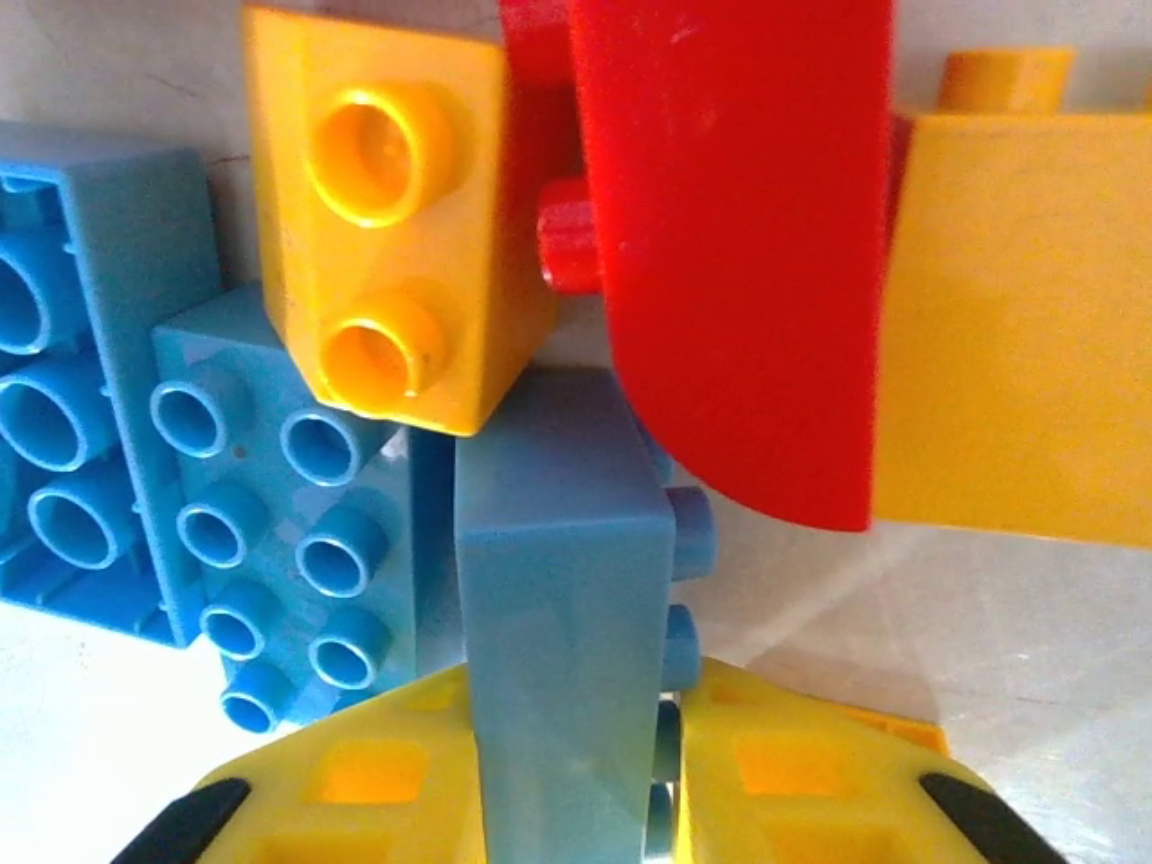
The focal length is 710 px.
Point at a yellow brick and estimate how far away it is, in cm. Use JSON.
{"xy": [1017, 301], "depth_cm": 5.8}
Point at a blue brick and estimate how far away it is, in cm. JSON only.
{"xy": [105, 216], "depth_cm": 7.0}
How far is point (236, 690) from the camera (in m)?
0.097
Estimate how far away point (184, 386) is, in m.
0.075
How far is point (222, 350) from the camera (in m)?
0.076
